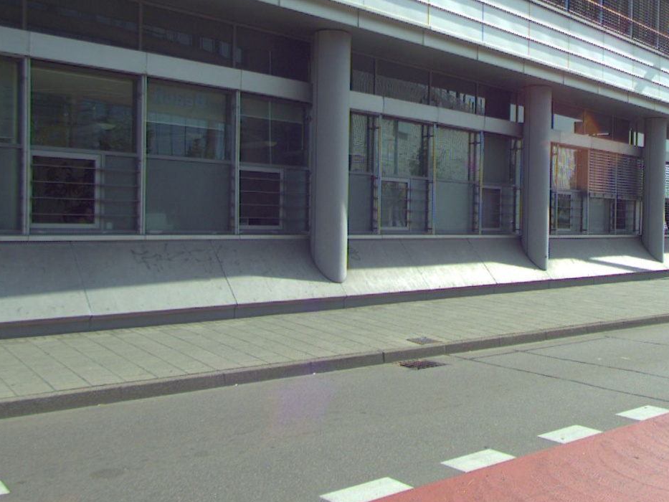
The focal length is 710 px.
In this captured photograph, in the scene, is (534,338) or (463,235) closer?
(534,338)

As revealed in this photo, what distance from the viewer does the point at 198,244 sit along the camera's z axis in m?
10.5

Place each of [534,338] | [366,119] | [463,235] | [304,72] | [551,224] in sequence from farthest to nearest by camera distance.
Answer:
[551,224] → [463,235] → [366,119] → [304,72] → [534,338]

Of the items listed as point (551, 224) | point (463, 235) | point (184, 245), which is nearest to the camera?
point (184, 245)

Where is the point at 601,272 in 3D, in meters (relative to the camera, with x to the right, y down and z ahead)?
(6.45, 0.50, 16.71)

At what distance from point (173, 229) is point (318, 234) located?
2.25m

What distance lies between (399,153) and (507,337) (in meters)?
5.34

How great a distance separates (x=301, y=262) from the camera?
11.3 m

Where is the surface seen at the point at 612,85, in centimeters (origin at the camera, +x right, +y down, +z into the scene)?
(658, -376, 1624)

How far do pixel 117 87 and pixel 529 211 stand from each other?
8850mm

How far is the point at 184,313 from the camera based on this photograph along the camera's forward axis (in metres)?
9.71

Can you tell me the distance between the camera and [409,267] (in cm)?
1273

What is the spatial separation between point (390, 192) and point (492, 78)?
3666 mm

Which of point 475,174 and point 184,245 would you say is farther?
point 475,174

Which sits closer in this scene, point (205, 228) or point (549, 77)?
point (205, 228)

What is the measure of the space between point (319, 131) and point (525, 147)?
6.08 m

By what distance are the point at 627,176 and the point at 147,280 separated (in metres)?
14.3

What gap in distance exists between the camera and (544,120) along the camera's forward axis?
15.2 metres

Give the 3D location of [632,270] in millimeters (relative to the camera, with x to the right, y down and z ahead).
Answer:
(7608, 464, 17676)

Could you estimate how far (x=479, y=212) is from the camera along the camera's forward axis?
15.1m

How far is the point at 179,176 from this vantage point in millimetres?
10607

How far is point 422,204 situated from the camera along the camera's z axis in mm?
13994

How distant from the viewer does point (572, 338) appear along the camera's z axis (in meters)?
9.81
